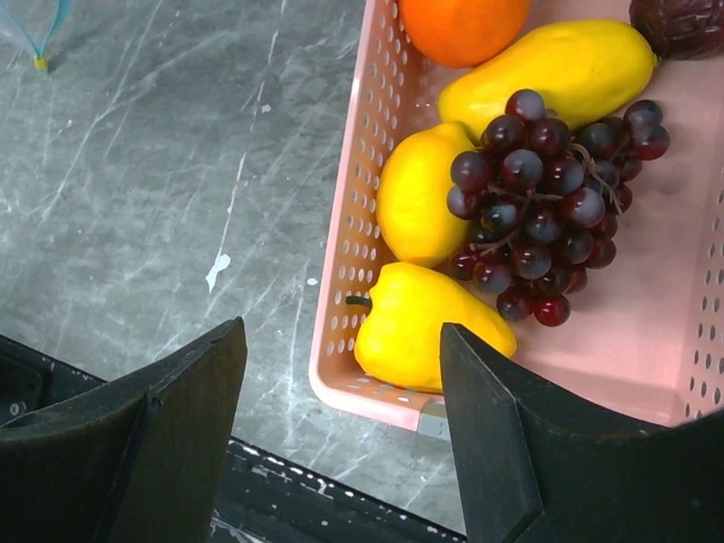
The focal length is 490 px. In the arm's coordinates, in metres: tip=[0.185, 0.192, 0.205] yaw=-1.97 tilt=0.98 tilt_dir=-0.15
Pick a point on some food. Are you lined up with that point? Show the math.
Food: pixel (417, 300)
Going straight down, the gripper lands at: (430, 318)
Error right in the image ≈ -0.007 m
Error up in the image ≈ 0.010 m
Image right, in the arm's axes = (cos(yaw), sin(yaw)) = (cos(-1.97), sin(-1.97)) = (-0.389, -0.921)
Image up, in the arm's axes = (-sin(yaw), cos(yaw)) = (0.921, -0.389)
Move = error right · image right + error up · image up = -0.007 · (-0.389, -0.921) + 0.010 · (0.921, -0.389) = (0.012, 0.003) m
Target = tip + move = (0.185, 0.192) + (0.012, 0.003) = (0.197, 0.195) m
Length of the move = √(0.012² + 0.003²) = 0.012 m
Lined up (within 0.02 m)? 0.012 < 0.02, so yes
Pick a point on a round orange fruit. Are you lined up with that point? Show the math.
Round orange fruit: pixel (460, 31)
Going straight down, the gripper lands at: (430, 318)
Error right in the image ≈ 0.018 m
Error up in the image ≈ 0.160 m
Image right, in the arm's axes = (cos(yaw), sin(yaw)) = (cos(-1.97), sin(-1.97)) = (-0.389, -0.921)
Image up, in the arm's axes = (-sin(yaw), cos(yaw)) = (0.921, -0.389)
Move = error right · image right + error up · image up = 0.018 · (-0.389, -0.921) + 0.160 · (0.921, -0.389) = (0.140, -0.079) m
Target = tip + move = (0.185, 0.192) + (0.140, -0.079) = (0.325, 0.113) m
Length of the move = √(0.140² + (-0.079)²) = 0.161 m
Lined up (within 0.02 m)? 0.161 ≥ 0.02, so no
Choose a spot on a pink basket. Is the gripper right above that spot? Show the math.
Pink basket: pixel (661, 347)
Going straight down, the gripper lands at: (430, 318)
Error right in the image ≈ 0.123 m
Error up in the image ≈ -0.017 m
Image right, in the arm's axes = (cos(yaw), sin(yaw)) = (cos(-1.97), sin(-1.97)) = (-0.389, -0.921)
Image up, in the arm's axes = (-sin(yaw), cos(yaw)) = (0.921, -0.389)
Move = error right · image right + error up · image up = 0.123 · (-0.389, -0.921) + (-0.017) · (0.921, -0.389) = (-0.064, -0.107) m
Target = tip + move = (0.185, 0.192) + (-0.064, -0.107) = (0.121, 0.085) m
Length of the move = √((-0.064)² + (-0.107)²) = 0.125 m
Lined up (within 0.02 m)? 0.125 ≥ 0.02, so no
